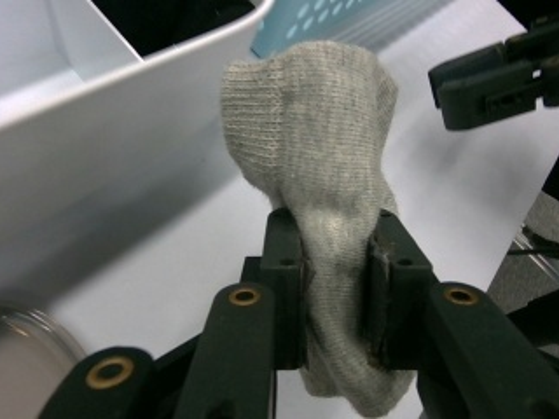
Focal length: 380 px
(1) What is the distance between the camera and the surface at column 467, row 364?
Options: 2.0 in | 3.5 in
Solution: 2.0 in
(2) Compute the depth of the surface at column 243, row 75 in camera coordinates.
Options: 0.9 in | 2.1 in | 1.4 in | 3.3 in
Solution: 3.3 in
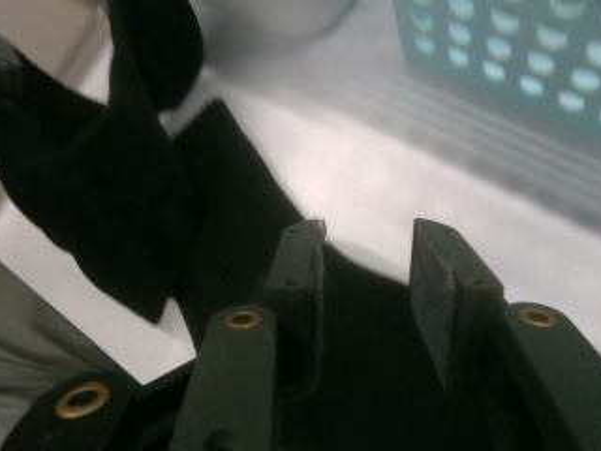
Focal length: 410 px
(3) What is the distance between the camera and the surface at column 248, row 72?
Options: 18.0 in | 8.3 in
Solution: 8.3 in
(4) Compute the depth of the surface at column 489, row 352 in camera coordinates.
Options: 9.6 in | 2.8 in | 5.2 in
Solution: 2.8 in
